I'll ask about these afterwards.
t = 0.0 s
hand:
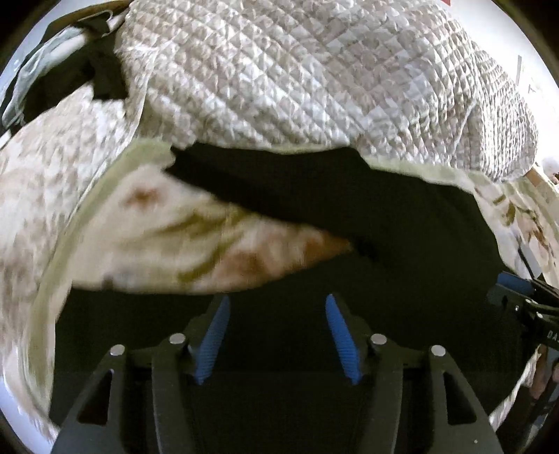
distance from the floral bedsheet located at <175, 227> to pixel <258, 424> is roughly 8.1 in
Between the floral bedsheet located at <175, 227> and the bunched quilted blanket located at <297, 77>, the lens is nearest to the floral bedsheet.
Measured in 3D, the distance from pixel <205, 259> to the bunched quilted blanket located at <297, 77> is 14.6 in.
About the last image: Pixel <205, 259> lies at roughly 8.1 in from the camera.
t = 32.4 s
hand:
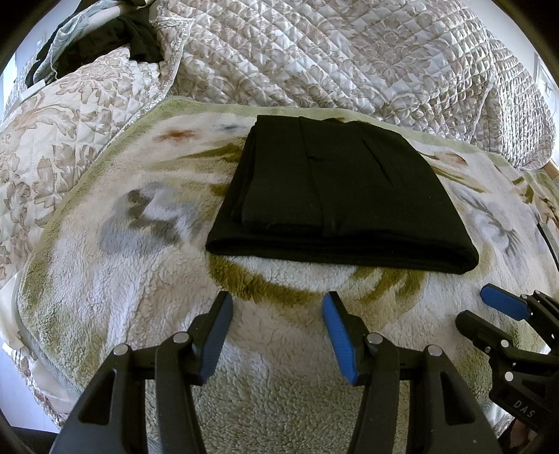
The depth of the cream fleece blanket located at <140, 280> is 4.6 in.
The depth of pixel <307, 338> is 4.2 in.
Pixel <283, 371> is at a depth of 3.7 in.
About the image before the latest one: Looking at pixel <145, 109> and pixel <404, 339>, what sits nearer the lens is pixel <404, 339>.
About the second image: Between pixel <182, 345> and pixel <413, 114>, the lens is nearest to pixel <182, 345>.
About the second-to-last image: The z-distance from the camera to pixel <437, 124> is 14.3 in.
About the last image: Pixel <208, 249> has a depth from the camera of 5.5 in.
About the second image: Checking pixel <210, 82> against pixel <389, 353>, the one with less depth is pixel <389, 353>.
